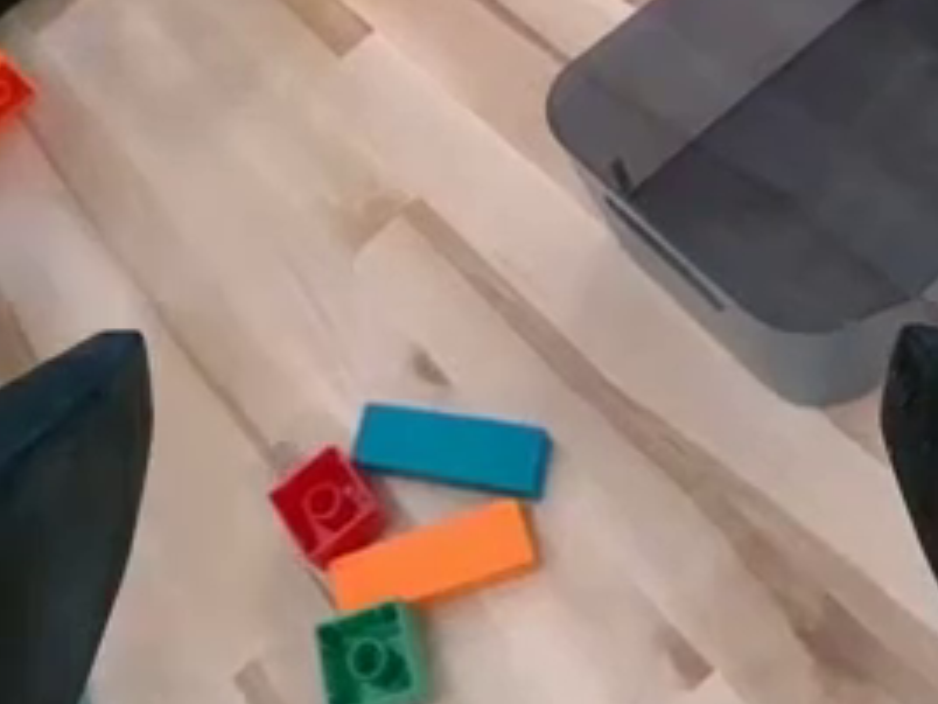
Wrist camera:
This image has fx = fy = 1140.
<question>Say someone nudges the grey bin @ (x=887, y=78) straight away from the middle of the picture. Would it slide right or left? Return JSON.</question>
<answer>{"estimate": "right"}</answer>
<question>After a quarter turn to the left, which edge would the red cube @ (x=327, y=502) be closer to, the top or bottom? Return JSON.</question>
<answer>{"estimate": "bottom"}</answer>
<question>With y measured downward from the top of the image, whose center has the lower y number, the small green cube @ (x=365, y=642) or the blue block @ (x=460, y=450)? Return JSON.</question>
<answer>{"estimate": "the blue block"}</answer>
